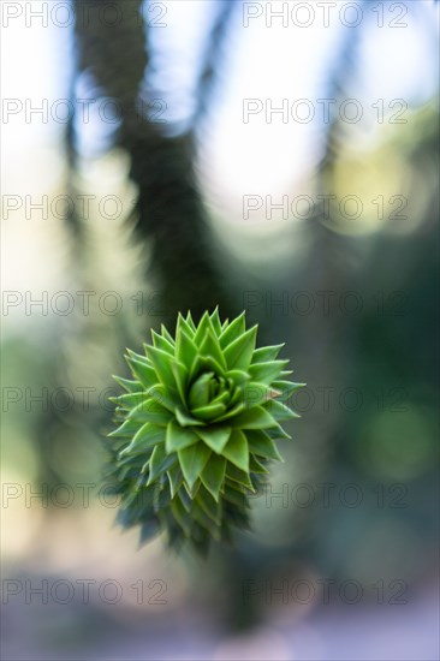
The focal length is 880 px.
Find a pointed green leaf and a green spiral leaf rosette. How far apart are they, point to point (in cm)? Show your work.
Pointed green leaf: pixel (194, 462), depth: about 38.5 cm
Green spiral leaf rosette: pixel (198, 430), depth: about 39.2 cm
Difference in the image plane: about 1.3 cm
Depth difference = 39.2 - 38.5 = 0.7 cm
Total distance = sqrt(difference in the image plane^2 + depth difference^2) = sqrt(1.3^2 + 0.7^2) = 1.5 cm
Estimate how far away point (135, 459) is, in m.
0.417
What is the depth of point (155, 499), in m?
0.418
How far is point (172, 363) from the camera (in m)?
0.398
